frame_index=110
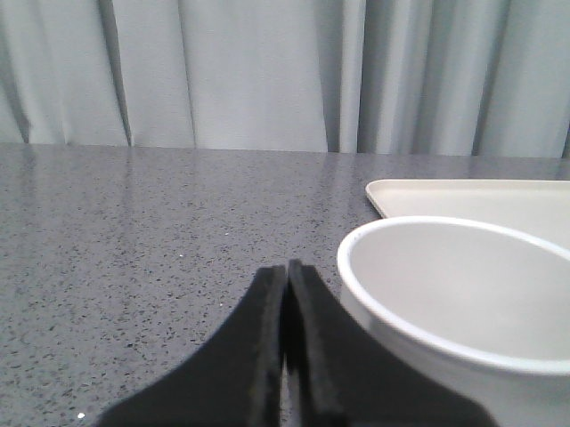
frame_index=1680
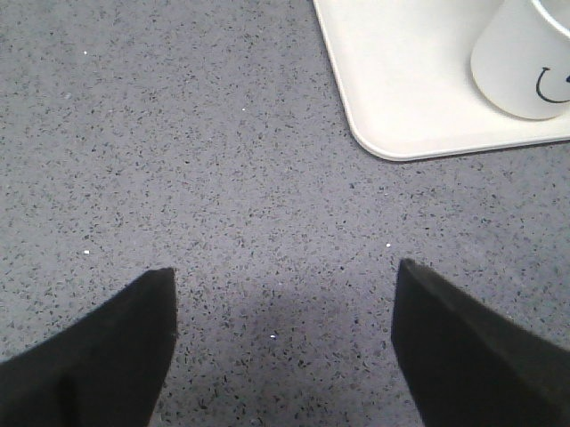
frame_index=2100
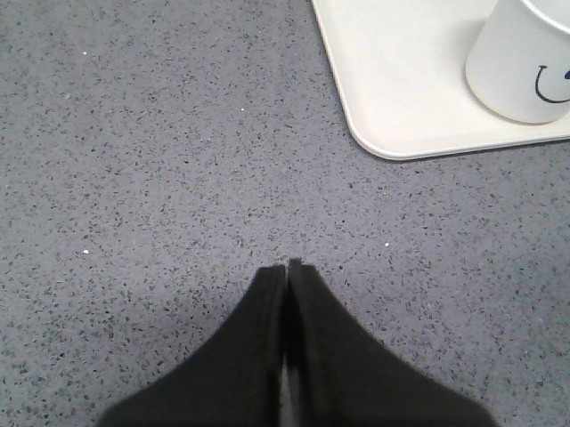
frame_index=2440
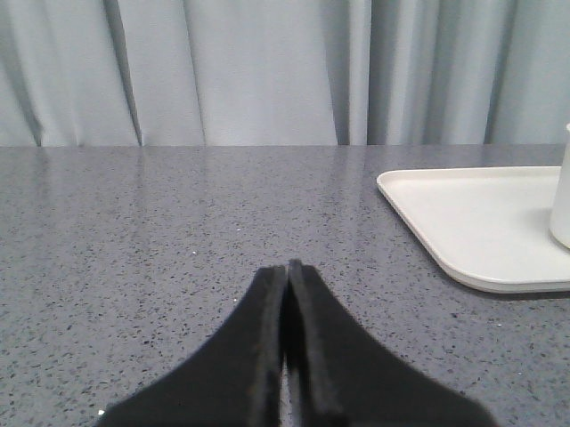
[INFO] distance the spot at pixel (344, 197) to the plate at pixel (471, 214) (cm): 11.4
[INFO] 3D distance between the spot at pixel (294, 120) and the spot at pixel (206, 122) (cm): 11.6
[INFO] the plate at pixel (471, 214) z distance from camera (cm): 38.8
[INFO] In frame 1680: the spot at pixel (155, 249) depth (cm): 27.1
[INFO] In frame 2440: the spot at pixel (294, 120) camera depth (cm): 58.8
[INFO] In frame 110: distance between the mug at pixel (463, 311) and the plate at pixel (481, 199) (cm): 29.3
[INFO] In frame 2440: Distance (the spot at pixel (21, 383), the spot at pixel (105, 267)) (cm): 10.4
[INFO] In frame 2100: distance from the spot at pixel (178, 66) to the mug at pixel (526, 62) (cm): 24.4
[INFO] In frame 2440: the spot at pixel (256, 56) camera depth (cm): 55.4
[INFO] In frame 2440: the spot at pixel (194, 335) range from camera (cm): 23.9
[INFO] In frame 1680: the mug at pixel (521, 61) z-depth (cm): 28.6
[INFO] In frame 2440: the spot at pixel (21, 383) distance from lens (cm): 20.7
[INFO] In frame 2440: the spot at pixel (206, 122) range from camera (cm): 58.5
